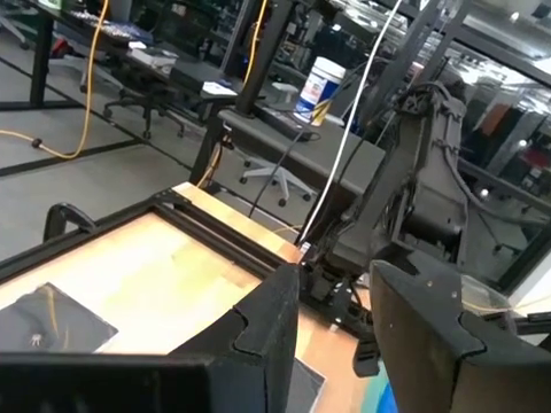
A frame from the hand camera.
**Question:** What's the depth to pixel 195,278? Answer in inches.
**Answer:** 25.2in

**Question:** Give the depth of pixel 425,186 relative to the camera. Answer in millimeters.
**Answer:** 394mm

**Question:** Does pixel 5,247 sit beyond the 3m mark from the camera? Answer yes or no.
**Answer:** No

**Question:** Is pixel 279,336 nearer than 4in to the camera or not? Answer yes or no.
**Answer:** Yes

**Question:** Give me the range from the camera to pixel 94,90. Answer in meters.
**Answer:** 3.492m

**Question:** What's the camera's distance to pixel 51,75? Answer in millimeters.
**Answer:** 3361mm

